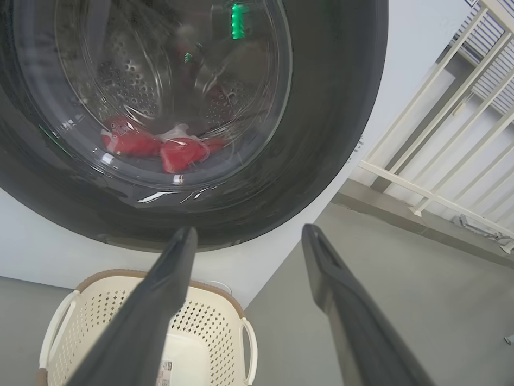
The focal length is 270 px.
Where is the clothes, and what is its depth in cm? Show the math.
Pixel: (156, 149)
Edge pixels: (104, 123), (206, 158)
Apparent size = √((206 - 104)² + (158 - 123)²) = 108 px
Actual size ≈ 16.7 cm
Depth = focal length · actual size / apparent size = 270 · 16.7 / 108 = 41.8 cm
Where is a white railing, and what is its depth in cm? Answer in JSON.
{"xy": [511, 114], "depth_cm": 125.1}
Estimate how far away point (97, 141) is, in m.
0.40
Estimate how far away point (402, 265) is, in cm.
127.1
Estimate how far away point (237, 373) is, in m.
0.45
